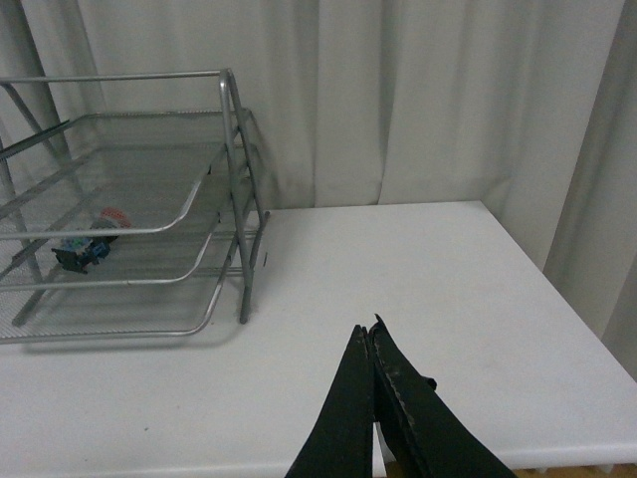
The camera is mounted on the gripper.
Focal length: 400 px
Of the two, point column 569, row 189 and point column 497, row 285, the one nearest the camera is point column 497, row 285.
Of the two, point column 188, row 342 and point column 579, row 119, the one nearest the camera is point column 188, row 342.
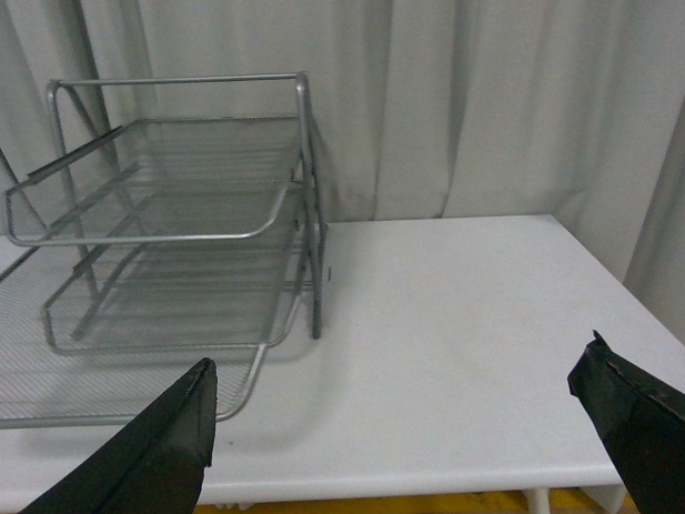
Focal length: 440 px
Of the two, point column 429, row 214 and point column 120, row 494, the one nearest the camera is point column 120, row 494.
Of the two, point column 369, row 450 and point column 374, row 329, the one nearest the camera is point column 369, row 450.
